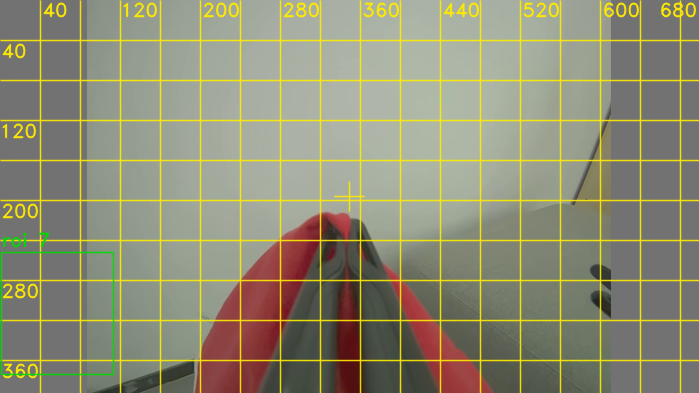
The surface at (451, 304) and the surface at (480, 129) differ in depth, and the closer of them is the surface at (451, 304).
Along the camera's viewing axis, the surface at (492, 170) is 1100 mm out.
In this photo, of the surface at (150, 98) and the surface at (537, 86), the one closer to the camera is the surface at (150, 98).
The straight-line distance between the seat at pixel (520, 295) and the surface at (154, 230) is 814 mm.
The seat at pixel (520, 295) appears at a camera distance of 560 mm.
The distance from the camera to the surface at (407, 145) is 832 mm.
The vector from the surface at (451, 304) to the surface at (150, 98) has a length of 754 mm.
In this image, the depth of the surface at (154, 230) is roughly 565 mm.
